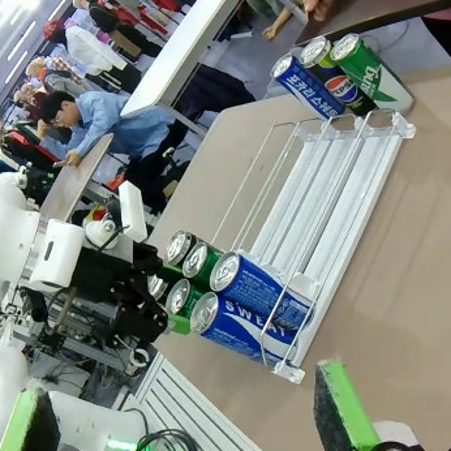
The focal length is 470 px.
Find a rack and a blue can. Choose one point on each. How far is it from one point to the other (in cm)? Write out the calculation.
Rack: at (300, 232), depth ≈ 69.9 cm
Blue can: at (222, 322), depth ≈ 53.3 cm
Gap across the image ≈ 16.1 cm
Depth gap = 69.9 - 53.3 = 16.6 cm
Distance = sqrt(gap across the image^2 + depth gap^2) = sqrt(16.1^2 + 16.6^2) = 23.1 cm
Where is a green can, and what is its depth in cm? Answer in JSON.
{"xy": [352, 55], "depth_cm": 57.6}
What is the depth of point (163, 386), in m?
1.10
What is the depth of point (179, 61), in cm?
219.0
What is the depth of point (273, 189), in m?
0.83
